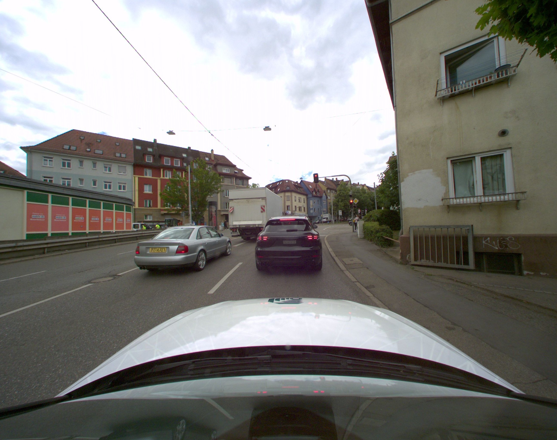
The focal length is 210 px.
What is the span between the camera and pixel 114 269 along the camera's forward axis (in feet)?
22.6

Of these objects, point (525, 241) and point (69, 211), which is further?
point (69, 211)

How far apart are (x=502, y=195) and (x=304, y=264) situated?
17.1ft

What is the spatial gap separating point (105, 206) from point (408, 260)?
20.0 metres

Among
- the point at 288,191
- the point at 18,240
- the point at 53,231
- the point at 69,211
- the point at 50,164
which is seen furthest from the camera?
the point at 288,191

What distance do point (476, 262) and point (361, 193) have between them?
6776cm

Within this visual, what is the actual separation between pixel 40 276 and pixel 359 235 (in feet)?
44.8

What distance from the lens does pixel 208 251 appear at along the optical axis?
691 cm

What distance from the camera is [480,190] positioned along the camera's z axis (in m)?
5.41

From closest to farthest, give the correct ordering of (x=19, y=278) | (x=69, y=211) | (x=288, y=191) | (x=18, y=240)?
(x=19, y=278) < (x=18, y=240) < (x=69, y=211) < (x=288, y=191)

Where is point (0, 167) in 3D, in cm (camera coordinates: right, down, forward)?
(-5417, -969, 4008)

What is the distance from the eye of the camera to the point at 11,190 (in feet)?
33.9

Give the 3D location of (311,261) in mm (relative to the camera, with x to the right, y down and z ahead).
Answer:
(804, 1139, 5674)

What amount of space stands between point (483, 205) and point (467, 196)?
446 millimetres

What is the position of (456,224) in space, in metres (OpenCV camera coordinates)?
(4.56, 0.15, 5.47)

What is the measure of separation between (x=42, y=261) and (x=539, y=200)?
1682 cm

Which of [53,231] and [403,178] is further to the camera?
[53,231]

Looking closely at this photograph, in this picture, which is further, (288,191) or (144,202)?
(288,191)

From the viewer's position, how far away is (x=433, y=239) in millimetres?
5816

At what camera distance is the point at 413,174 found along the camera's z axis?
6198mm

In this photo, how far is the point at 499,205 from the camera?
17.0 ft

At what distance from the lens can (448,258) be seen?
18.2 ft

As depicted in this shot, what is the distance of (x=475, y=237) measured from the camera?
533cm
